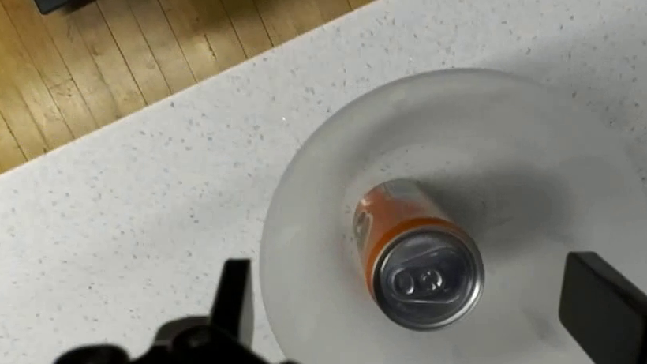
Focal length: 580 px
- Find the distance between the can and the camera. Answer in millimeters.
- From the lens, the can is about 253 mm away.
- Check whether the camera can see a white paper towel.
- no
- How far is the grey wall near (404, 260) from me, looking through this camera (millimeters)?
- This image doesn't seem to have a grey wall in it.
- Please give distance of the bowl near (500, 105) from point (635, 30). Answer in millimeters.
- The 3D distance between the bowl near (500, 105) and point (635, 30) comes to 103 mm.
